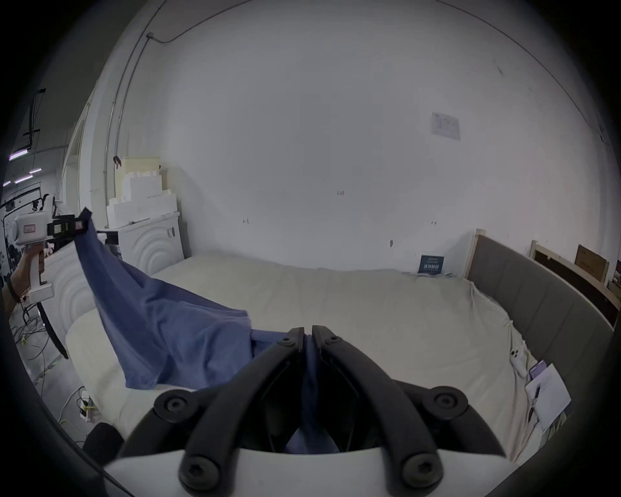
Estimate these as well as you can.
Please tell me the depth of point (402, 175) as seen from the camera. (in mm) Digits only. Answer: 952
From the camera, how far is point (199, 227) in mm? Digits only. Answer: 1341
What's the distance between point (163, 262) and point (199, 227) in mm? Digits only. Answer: 417
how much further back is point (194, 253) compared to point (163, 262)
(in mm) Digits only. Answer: 337
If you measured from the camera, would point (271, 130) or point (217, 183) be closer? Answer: point (271, 130)
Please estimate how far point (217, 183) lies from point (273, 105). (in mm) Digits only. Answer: 678
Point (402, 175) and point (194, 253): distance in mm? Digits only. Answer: 1719
